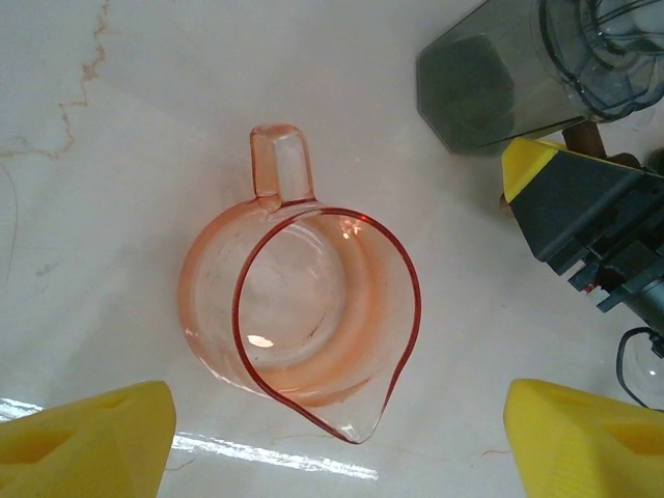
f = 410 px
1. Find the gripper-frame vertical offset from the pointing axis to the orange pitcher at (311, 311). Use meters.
Down 0.064 meters
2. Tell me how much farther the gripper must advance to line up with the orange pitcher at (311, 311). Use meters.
~0.128 meters
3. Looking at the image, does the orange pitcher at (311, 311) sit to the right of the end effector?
No
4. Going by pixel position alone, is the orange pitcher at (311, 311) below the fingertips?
No
